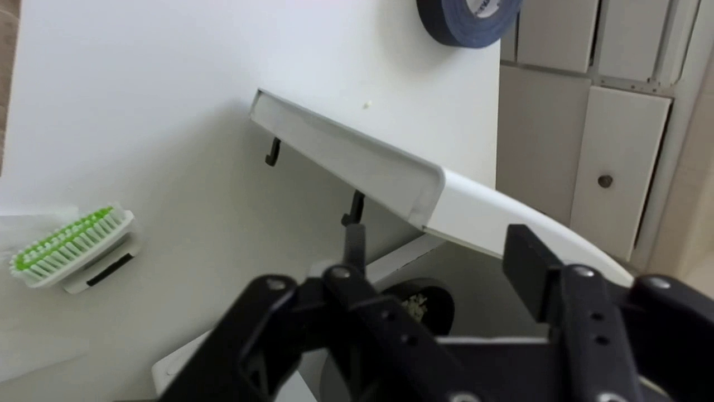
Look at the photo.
distance from the surface at (149, 215) to the surface at (451, 52)? No need to be exact. Say it as you would aloud.
four hundred fifty-five millimetres
In the actual world, the surface at (264, 297) is how far from the surface at (255, 71)? No need to be exact. Say it as you would aloud.
three hundred ninety-one millimetres
Checking: how far is the surface at (239, 272) from my camera right now? No need to be exact. Say it as you would aloud.
five hundred thirty-eight millimetres
